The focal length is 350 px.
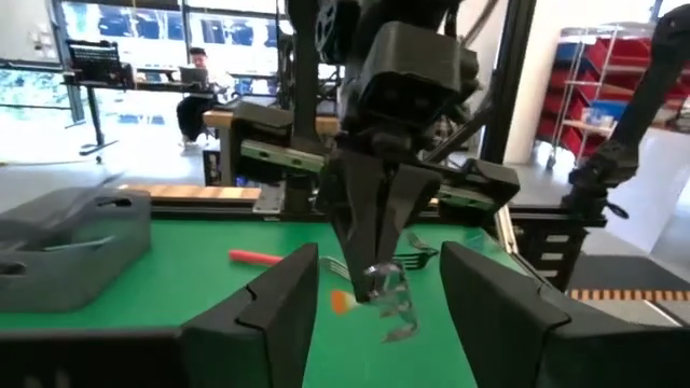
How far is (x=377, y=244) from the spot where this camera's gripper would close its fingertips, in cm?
7.6

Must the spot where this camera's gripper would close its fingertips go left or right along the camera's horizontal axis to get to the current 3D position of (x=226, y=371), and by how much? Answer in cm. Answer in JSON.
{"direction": "left", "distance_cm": 2.6}

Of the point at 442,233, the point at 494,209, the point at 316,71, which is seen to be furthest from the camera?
the point at 442,233

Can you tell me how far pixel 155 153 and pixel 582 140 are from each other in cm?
466.0

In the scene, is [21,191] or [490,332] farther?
[21,191]

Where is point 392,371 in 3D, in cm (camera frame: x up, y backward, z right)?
(-17.2, -34.4, 4.4)

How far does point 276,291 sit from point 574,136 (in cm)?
461.7

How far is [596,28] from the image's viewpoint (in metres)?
3.756

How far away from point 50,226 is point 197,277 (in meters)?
0.239

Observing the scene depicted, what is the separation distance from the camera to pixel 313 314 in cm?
9.5

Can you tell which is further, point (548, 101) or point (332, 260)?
point (548, 101)

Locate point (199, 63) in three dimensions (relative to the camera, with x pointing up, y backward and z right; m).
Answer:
(1.508, -3.887, -1.661)

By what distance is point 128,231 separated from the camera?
475mm

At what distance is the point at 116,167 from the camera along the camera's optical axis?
3.385m

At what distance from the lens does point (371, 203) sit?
0.626ft

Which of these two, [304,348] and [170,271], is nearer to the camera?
[304,348]

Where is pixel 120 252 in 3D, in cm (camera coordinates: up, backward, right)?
(-7.3, -45.8, -30.2)

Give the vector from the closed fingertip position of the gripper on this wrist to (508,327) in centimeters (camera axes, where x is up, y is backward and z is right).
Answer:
(-0.7, 4.0, 2.2)

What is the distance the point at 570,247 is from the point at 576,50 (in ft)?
13.324

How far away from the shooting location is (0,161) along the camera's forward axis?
324.1 cm

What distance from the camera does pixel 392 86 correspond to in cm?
18.5

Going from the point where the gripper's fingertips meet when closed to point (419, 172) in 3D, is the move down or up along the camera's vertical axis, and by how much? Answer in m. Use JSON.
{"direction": "up", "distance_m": 0.033}

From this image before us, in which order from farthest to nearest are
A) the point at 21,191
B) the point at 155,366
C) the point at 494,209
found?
the point at 21,191, the point at 494,209, the point at 155,366

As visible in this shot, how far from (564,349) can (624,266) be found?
9.460 ft

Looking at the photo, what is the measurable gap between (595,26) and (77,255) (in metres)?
5.047

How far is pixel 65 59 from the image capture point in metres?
3.569

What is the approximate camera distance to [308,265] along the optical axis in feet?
0.287
